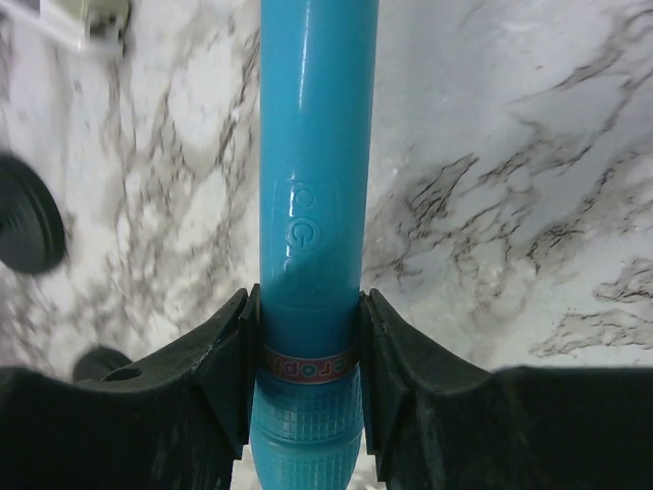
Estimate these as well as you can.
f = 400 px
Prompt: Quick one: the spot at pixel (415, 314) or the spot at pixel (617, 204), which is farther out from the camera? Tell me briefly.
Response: the spot at pixel (415, 314)

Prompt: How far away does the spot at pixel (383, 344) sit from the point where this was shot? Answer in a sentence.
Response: I'd estimate 9.3 cm.

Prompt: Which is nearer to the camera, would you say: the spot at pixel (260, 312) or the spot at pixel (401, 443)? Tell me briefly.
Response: the spot at pixel (401, 443)

